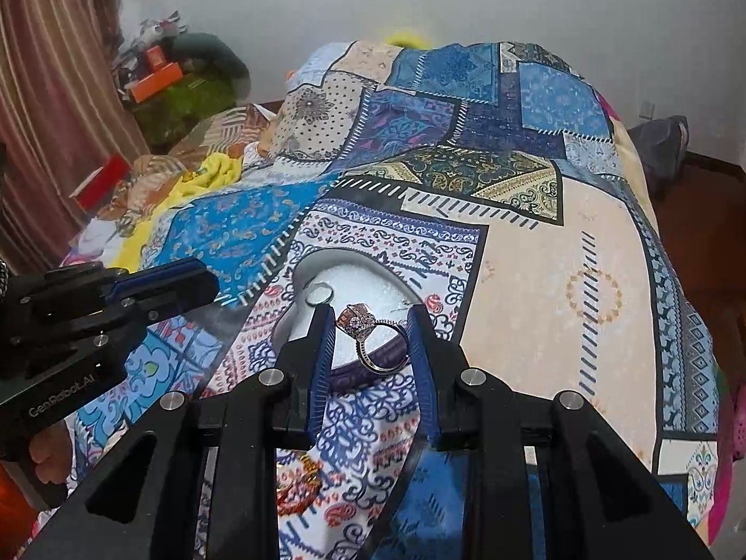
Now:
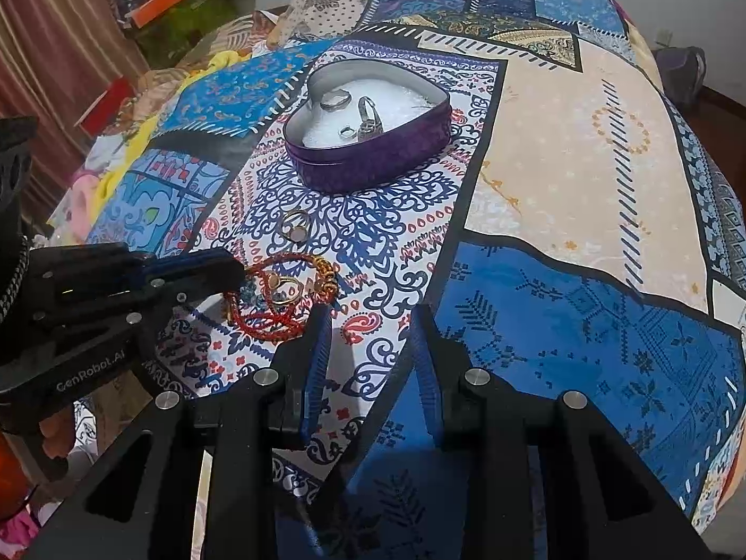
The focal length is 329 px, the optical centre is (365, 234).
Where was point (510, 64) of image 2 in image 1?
[491, 231]
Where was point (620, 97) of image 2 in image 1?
[598, 252]
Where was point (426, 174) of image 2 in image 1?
[399, 377]
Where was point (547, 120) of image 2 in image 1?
[520, 300]
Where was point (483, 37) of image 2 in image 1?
[466, 194]
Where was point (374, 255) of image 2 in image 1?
[351, 458]
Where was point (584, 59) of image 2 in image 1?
[567, 206]
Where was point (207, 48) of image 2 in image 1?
[202, 137]
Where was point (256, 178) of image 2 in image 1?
[247, 355]
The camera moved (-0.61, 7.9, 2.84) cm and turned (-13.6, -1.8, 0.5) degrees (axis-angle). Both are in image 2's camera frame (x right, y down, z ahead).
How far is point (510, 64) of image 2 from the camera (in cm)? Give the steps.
Same point in image 1: (491, 231)
Lens distortion: too large to triangulate
Depth ≈ 24.1 cm
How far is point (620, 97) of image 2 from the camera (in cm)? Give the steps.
Same point in image 1: (598, 252)
Lens distortion: too large to triangulate
Depth ≈ 20.8 cm
